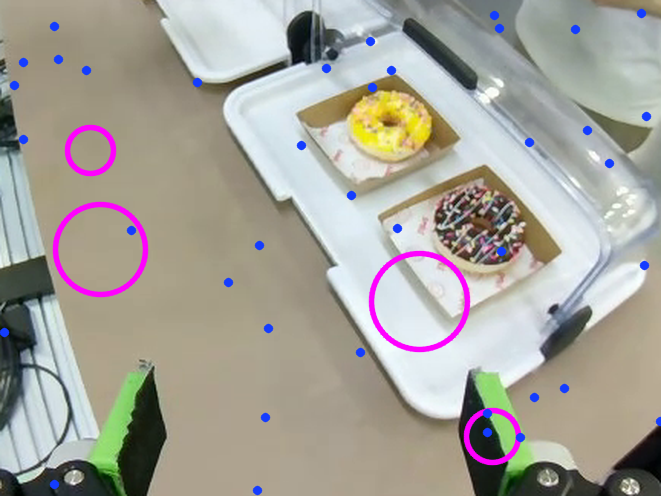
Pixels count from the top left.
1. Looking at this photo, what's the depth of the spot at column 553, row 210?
58.0 centimeters
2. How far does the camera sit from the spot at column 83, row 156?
63.7 centimeters
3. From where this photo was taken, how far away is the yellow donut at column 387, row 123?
62.4 centimeters
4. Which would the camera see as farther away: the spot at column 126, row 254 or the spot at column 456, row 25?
The spot at column 126, row 254
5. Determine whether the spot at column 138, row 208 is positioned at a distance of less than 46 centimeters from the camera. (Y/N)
N
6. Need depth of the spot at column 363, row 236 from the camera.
56.4 centimeters
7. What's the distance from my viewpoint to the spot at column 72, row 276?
54.9 centimeters
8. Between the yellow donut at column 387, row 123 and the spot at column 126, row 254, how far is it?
32.6 centimeters
